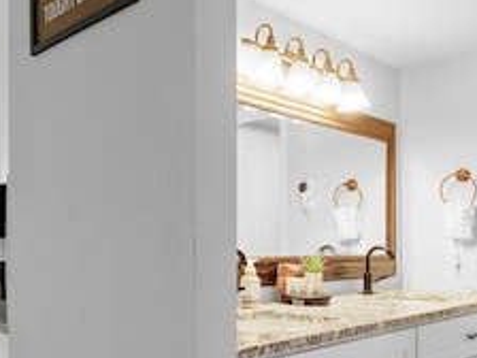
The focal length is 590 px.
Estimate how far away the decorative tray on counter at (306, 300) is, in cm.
244.0
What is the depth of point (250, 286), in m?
2.40
